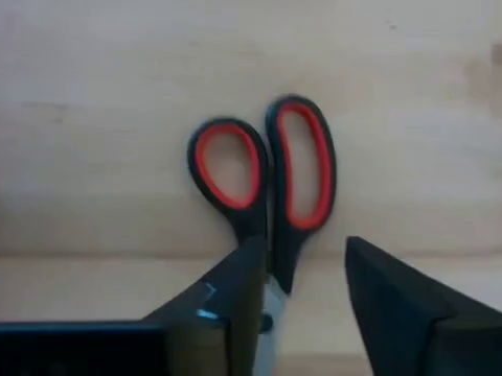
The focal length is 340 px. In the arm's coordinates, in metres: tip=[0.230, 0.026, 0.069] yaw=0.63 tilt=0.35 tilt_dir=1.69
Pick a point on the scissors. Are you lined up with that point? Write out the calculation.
Scissors: at (266, 178)
Where the gripper would land: (274, 223)
Offset right in the image ≈ -0.004 m
Offset up in the image ≈ 0.024 m
Image right, in the arm's axes = (cos(yaw), sin(yaw)) = (cos(0.63), sin(0.63)) = (0.808, 0.589)
Image up, in the arm's axes = (-sin(yaw), cos(yaw)) = (-0.589, 0.808)
Move = offset right × image right + offset up × image up = -0.004 × (0.808, 0.589) + 0.024 × (-0.589, 0.808) = (-0.017, 0.017) m
New position = tip + move = (0.230, 0.026) + (-0.017, 0.017) = (0.213, 0.043) m
Length of the move = √((-0.017)² + 0.017²) = 0.024 m
Lined up (within 0.02 m)? 0.024 ≥ 0.02, so no
